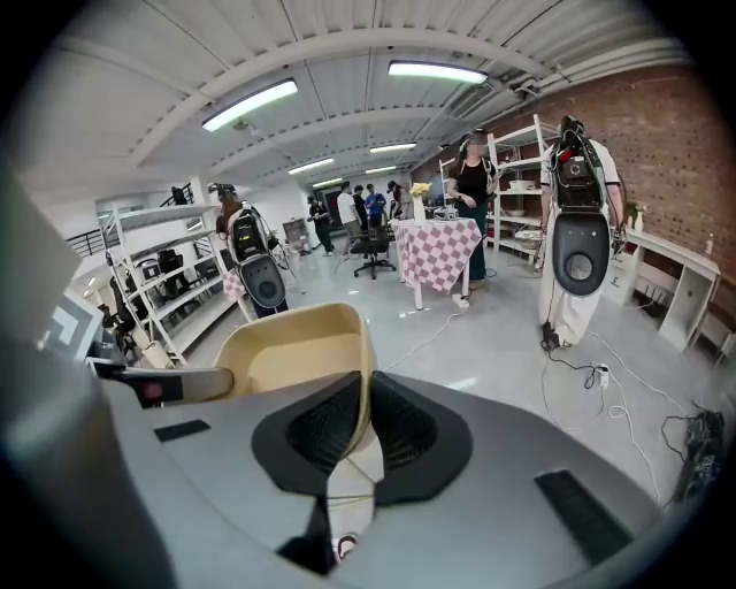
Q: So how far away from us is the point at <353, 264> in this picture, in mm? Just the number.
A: 3433
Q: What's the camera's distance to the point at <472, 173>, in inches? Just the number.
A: 50.0
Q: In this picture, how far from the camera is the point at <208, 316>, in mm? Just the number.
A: 2034
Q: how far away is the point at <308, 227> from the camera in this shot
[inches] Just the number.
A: 231.7
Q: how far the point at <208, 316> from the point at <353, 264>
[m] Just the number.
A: 2.672
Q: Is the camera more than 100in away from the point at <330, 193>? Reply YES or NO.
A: YES
